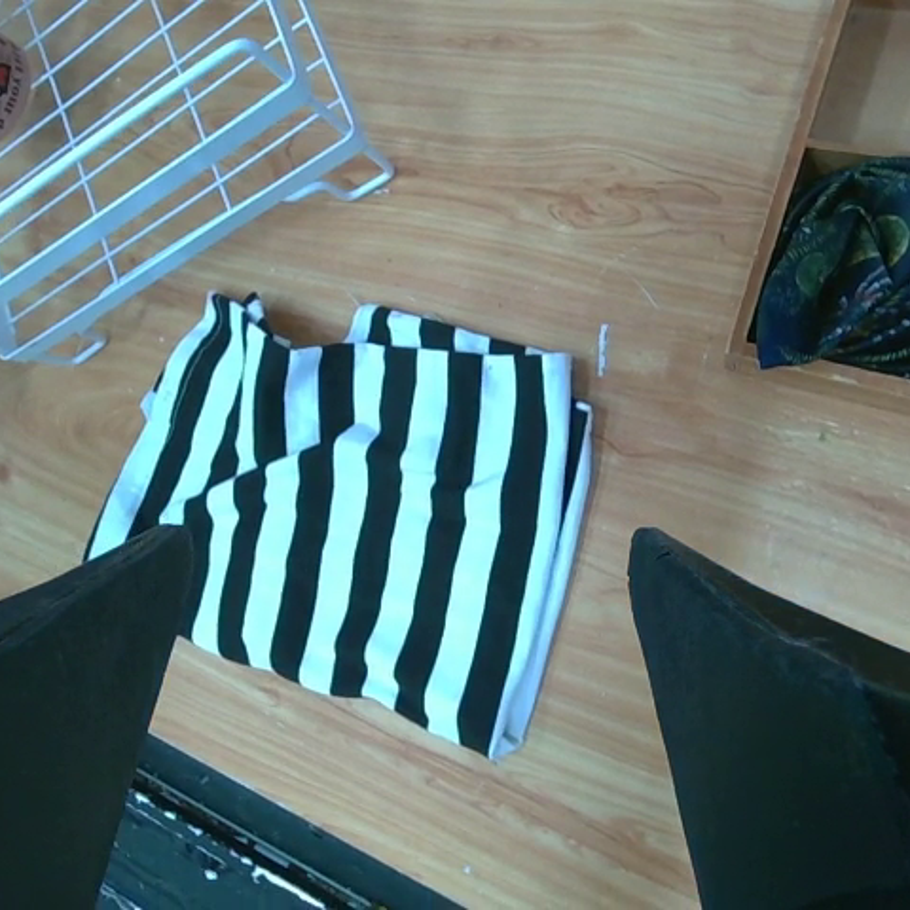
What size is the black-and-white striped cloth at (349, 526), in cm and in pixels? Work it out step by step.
Real size ~ 20.8 cm
Edge pixels: (292, 680), (427, 320)
Size in the image = sqrt((427 - 292)**2 + (680 - 320)**2) = 384 px
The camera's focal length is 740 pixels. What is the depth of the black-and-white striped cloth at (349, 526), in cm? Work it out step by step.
Depth = focal length * real size / size in the image = 740 * 20.8 / 384 = 40.1 cm
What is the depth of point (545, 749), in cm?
36.8
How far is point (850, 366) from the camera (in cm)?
29.0
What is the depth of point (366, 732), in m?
0.40
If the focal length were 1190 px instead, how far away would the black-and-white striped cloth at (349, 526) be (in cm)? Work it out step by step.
Depth = focal length * real size / size in the image = 1190 * 20.8 / 384 = 64.5 cm
